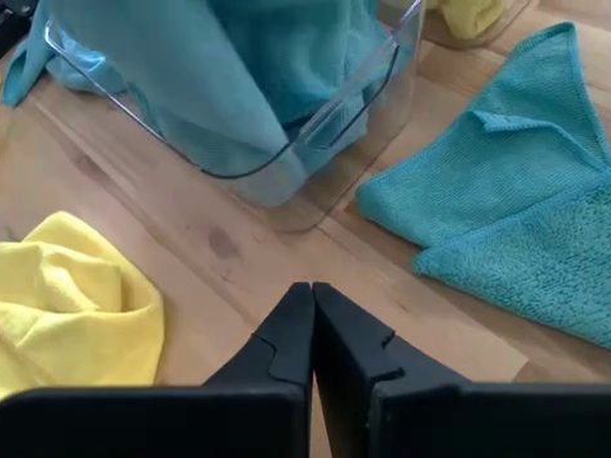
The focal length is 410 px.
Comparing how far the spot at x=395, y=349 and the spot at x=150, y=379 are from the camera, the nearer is the spot at x=395, y=349.
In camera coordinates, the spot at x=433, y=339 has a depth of 25.5 cm.
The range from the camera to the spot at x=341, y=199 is 30.6 cm.
